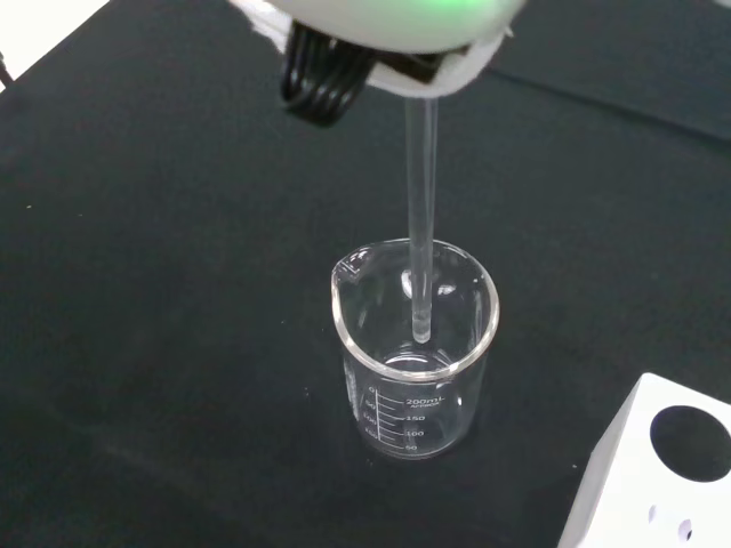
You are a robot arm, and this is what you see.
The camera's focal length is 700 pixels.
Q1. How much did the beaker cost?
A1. Can't tell from the photo

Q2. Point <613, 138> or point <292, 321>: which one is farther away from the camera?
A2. point <613, 138>

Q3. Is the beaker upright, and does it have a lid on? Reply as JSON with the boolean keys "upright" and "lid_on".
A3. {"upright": true, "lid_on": false}

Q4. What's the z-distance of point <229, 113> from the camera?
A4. approx. 49.7 cm

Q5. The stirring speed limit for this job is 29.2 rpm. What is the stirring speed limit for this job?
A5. 29.2 rpm

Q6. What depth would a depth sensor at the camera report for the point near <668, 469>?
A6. approx. 25.4 cm

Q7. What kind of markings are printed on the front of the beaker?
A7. White graduated volume markings

